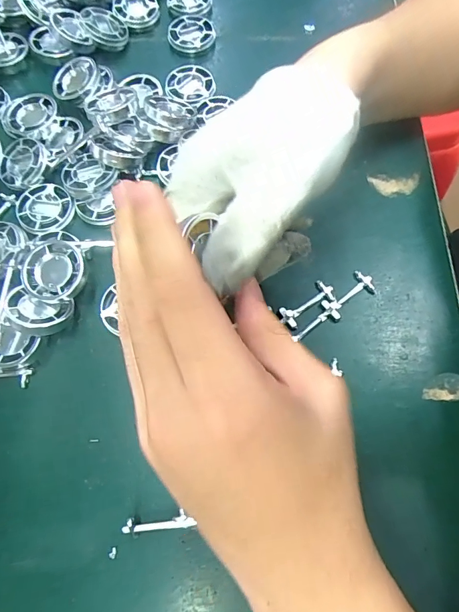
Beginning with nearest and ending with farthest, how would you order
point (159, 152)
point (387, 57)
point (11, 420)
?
point (387, 57) → point (11, 420) → point (159, 152)

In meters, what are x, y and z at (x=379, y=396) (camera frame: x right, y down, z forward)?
(0.089, 0.054, 0.240)

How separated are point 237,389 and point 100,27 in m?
0.352

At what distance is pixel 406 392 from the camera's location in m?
0.242

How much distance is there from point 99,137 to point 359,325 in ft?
0.725

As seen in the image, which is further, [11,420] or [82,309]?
[82,309]

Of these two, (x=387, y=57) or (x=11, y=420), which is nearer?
(x=387, y=57)

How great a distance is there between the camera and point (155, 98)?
29.8cm

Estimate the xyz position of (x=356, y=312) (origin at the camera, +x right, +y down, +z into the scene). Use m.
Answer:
(0.082, 0.004, 0.260)

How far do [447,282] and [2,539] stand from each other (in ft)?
1.000

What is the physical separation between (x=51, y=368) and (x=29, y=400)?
0.022 m

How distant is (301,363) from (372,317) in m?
0.121

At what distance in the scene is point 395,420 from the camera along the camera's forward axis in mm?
237

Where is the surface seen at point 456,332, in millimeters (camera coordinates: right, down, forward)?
(142, 17, 253)

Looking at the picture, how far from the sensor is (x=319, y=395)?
0.148 meters

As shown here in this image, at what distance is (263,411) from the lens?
0.120 meters

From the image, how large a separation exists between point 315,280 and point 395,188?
0.097m

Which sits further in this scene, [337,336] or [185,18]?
[185,18]

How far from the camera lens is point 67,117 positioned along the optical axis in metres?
0.302

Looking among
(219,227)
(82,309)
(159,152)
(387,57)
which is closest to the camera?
(219,227)

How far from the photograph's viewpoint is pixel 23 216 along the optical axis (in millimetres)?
279

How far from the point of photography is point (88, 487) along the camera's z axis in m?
0.226

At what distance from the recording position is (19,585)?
0.210m
